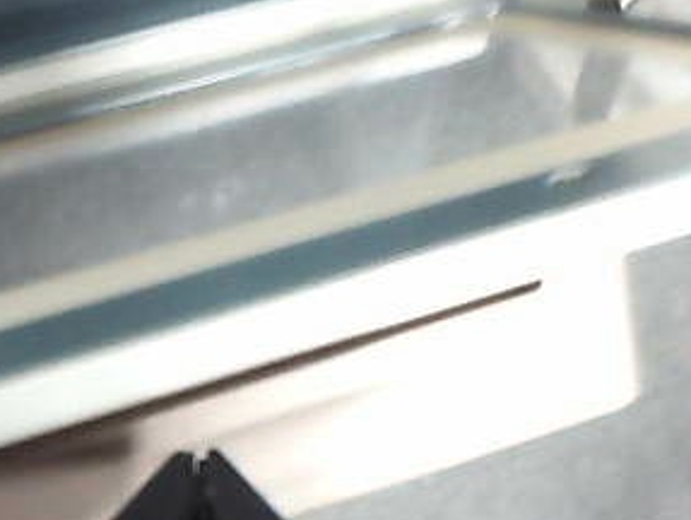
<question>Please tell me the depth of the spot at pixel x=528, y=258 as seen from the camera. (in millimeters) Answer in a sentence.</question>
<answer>The distance between the camera and the spot at pixel x=528, y=258 comes out to 167 millimetres.</answer>
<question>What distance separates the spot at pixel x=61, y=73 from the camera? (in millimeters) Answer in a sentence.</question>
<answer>Measured from the camera, the spot at pixel x=61, y=73 is 252 millimetres away.</answer>
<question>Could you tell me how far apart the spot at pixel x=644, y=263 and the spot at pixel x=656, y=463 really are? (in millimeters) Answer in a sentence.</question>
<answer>As the crow flies, the spot at pixel x=644, y=263 to the spot at pixel x=656, y=463 is 60 millimetres.</answer>
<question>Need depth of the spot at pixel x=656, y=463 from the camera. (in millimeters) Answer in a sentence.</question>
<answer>The spot at pixel x=656, y=463 is at a depth of 333 millimetres.</answer>
